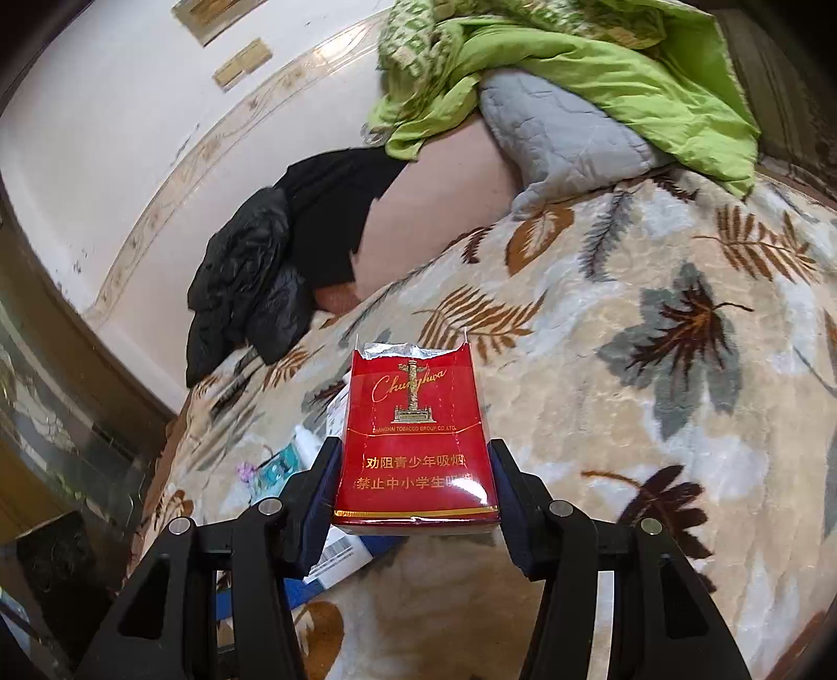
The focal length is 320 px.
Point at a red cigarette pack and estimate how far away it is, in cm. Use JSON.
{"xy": [414, 440], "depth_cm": 10.8}
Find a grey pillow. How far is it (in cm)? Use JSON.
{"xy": [565, 142], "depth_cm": 33.7}
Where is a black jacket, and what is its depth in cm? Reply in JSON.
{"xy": [251, 283], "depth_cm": 54.7}
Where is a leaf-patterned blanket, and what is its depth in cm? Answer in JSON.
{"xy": [654, 419], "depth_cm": 15.4}
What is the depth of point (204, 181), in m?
0.650
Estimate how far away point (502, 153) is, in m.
0.475
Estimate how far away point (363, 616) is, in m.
0.162
